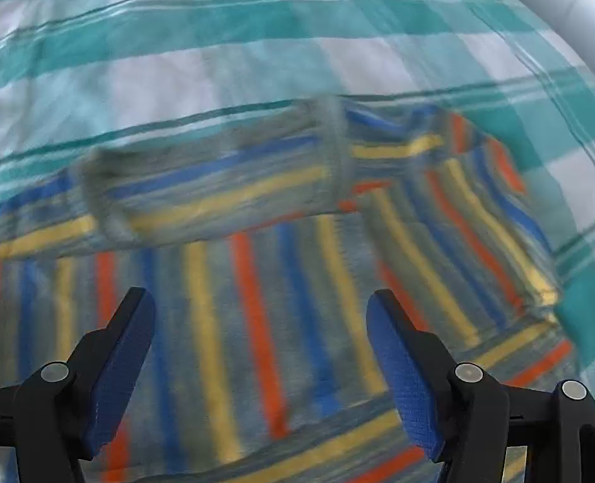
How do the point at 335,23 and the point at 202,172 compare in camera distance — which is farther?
the point at 335,23

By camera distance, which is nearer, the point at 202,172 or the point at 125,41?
the point at 202,172

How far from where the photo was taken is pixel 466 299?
0.790 feet

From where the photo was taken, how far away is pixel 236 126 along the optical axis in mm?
257

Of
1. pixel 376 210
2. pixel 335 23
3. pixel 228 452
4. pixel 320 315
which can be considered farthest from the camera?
pixel 335 23

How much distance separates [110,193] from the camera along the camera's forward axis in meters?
0.22

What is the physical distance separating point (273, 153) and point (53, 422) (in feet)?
0.72

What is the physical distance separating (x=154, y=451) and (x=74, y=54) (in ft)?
1.00

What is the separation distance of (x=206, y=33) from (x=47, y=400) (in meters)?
0.32

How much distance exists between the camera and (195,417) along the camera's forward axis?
0.18m

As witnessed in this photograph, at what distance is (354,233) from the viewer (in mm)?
242

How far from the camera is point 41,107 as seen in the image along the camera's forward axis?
0.770 ft

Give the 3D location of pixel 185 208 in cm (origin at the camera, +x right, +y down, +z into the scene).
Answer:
(-6.7, -1.9, 22.8)

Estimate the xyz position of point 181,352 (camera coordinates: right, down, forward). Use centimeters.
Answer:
(-6.0, 6.0, 19.4)

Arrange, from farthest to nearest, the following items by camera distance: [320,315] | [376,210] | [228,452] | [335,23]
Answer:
1. [335,23]
2. [376,210]
3. [320,315]
4. [228,452]

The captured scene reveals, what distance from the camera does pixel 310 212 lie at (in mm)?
242

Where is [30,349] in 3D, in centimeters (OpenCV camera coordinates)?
(-14.4, 6.5, 17.4)

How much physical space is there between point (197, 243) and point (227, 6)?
24.5 centimetres

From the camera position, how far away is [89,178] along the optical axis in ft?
0.72

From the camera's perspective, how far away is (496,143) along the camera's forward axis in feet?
0.99

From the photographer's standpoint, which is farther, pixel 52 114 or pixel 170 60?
pixel 170 60

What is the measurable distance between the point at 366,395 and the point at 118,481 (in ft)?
0.46

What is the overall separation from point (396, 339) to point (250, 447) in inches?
5.03
